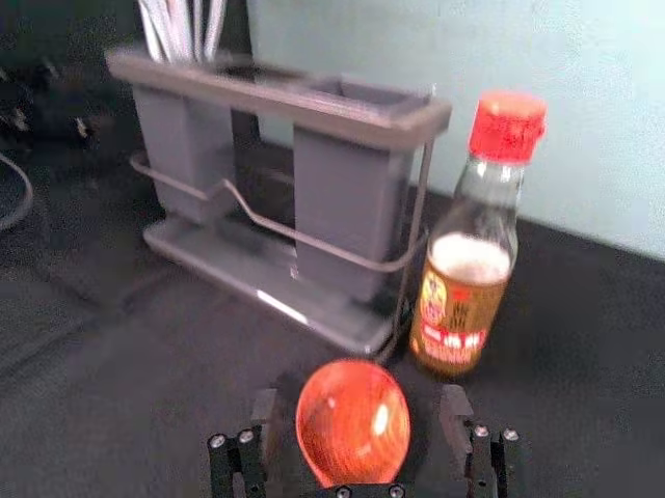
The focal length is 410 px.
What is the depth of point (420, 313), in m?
0.250
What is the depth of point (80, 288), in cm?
32.1
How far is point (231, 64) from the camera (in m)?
0.271
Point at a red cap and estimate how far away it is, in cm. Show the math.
Position in the image: (509, 127)
Edge pixels: (475, 119), (540, 136)
Size in pixels = √((540 - 475)² + (136 - 119)²) = 67 px
True size ≈ 2.9 cm
Depth = focal length × true size / size in pixels = 410 × 2.9 / 67 = 17.7 cm
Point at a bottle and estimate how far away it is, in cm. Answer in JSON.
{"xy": [472, 249], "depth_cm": 21.0}
